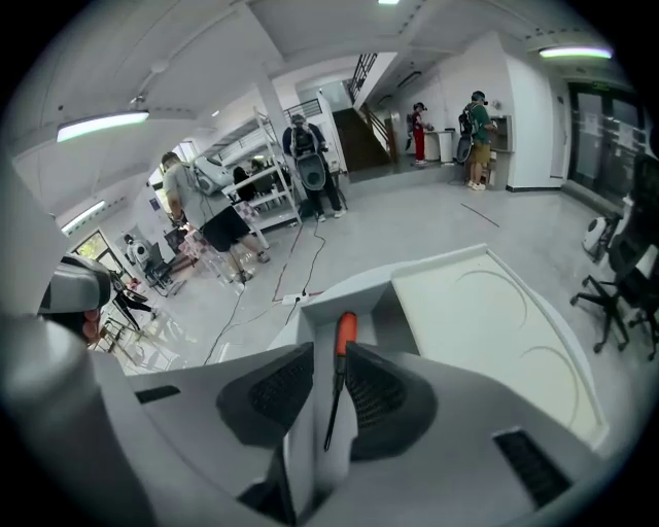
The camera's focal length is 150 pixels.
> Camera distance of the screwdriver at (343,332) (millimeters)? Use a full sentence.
The screwdriver at (343,332) lies at roughly 187 mm from the camera.
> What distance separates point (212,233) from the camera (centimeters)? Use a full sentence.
Point (212,233) appears at a camera distance of 126.3 cm.
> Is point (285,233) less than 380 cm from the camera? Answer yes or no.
yes
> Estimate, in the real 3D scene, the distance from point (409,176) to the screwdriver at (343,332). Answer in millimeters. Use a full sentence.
From point (409,176) to the screwdriver at (343,332) it is 3090 mm.
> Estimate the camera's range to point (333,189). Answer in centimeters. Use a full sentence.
From where the picture was taken, point (333,189) is about 202.5 cm away.
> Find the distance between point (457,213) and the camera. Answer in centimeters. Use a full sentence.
Point (457,213) appears at a camera distance of 146.2 cm.
